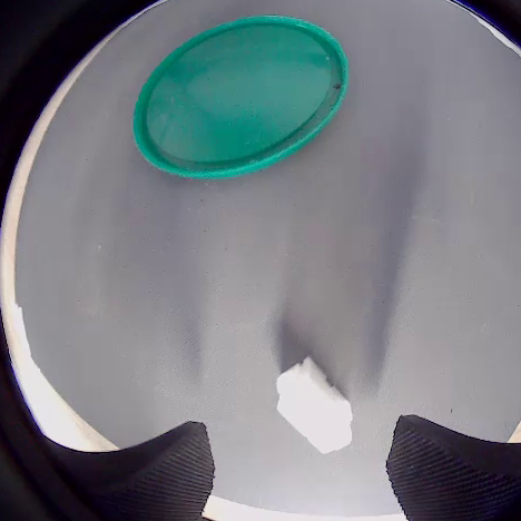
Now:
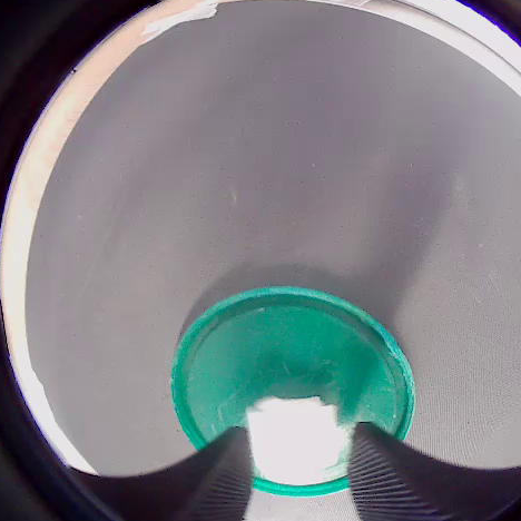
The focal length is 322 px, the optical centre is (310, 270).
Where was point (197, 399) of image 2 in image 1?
[155, 104]
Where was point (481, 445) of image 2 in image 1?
[466, 120]
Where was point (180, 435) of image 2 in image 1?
[130, 162]
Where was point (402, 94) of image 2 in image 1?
out of view
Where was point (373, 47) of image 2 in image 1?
out of view
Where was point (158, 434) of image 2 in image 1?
[109, 183]
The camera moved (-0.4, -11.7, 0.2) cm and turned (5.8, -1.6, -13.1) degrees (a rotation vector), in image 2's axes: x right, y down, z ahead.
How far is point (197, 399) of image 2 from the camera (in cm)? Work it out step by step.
Same point in image 1: (155, 104)
Lens distortion: too large to triangulate
Depth by eye ≈ 9.7 cm
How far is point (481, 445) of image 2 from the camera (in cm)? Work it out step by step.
Same point in image 1: (466, 120)
Lens distortion: too large to triangulate
Depth by eye ≈ 9.4 cm
